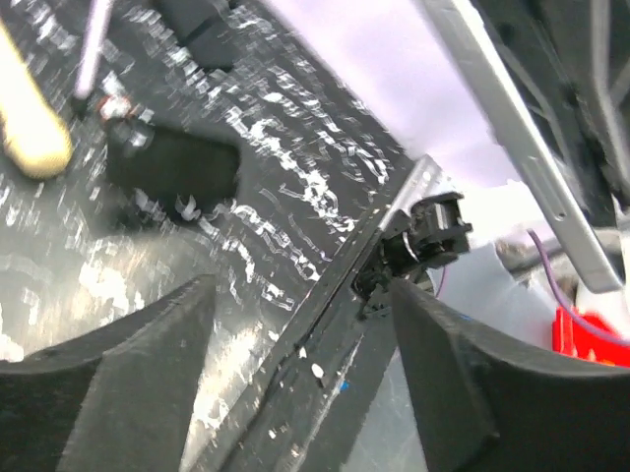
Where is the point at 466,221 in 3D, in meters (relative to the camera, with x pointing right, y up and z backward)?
(0.200, 0.022, -0.485)

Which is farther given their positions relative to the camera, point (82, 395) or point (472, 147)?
point (472, 147)

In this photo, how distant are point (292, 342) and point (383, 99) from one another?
1.655 feet

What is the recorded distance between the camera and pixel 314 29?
0.716 m

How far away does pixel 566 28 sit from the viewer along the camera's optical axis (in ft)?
0.446

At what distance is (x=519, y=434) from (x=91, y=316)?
1.256ft

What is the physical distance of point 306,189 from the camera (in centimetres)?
57.5

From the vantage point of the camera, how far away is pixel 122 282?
38.7 cm

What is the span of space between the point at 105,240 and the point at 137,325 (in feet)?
1.130

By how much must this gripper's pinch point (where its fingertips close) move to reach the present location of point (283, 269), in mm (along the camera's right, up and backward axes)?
(-30, -21, -346)

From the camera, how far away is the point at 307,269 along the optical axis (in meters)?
0.516

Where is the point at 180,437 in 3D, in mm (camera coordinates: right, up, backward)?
(-38, -58, -113)

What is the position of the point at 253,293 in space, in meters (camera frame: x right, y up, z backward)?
(-0.065, -0.065, -0.460)

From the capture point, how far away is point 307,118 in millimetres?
639

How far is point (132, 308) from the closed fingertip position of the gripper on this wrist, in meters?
0.294

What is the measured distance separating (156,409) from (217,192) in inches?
16.34

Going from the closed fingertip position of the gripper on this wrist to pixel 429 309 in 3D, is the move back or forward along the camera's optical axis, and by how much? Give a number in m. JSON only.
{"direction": "back", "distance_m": 0.040}

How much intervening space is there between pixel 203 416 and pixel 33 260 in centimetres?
21.8

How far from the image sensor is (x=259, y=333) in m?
0.444

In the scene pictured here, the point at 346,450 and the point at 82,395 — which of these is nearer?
the point at 82,395

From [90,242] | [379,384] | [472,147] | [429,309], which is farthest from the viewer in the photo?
[472,147]

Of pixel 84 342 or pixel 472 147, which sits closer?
pixel 84 342

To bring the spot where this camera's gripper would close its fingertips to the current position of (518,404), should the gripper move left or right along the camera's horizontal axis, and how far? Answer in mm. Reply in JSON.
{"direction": "right", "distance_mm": 37}

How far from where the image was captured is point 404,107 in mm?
731

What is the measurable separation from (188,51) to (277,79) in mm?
149

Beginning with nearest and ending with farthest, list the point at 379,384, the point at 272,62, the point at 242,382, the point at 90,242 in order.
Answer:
the point at 90,242 < the point at 242,382 < the point at 379,384 < the point at 272,62

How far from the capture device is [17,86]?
37.2 cm
